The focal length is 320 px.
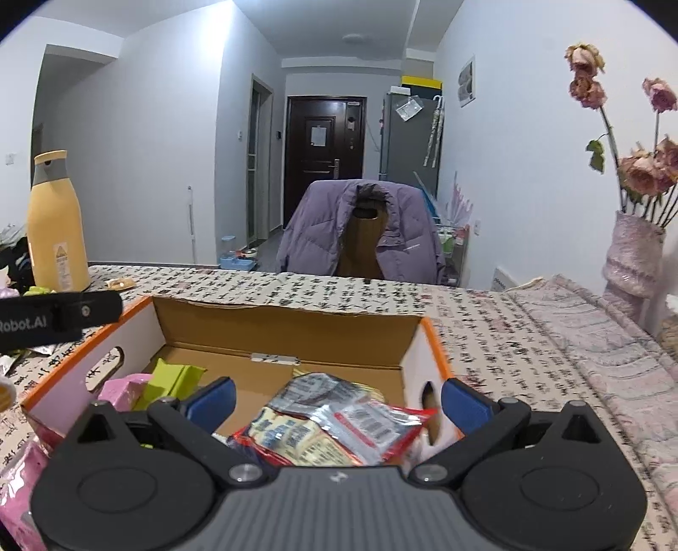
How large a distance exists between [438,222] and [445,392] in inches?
90.43

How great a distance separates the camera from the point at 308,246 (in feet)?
3.76

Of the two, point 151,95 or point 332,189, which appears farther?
point 151,95

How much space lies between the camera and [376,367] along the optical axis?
354 millimetres

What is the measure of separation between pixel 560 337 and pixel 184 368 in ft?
1.71

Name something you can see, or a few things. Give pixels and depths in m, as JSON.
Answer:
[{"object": "green packet", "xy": [170, 379], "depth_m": 0.254}, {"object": "pink packet", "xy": [123, 392], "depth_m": 0.208}, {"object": "orange-rimmed cardboard box", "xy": [432, 335], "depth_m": 0.286}]

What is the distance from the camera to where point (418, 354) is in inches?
12.26

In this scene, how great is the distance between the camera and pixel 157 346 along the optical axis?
1.134 ft

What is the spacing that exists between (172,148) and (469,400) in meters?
3.07

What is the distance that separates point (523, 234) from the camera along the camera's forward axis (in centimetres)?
114.1

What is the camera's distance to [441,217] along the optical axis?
8.237 ft

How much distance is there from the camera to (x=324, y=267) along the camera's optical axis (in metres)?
1.16

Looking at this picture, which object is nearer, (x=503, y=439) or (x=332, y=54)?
(x=503, y=439)

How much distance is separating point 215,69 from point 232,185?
3.962 ft

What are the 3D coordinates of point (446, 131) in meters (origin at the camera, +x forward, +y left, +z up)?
(2.387, -0.946, 1.555)

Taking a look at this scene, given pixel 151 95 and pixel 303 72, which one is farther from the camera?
pixel 303 72

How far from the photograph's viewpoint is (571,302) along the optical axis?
541mm

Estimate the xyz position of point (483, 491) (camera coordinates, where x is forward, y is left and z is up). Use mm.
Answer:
(47, -27, -35)
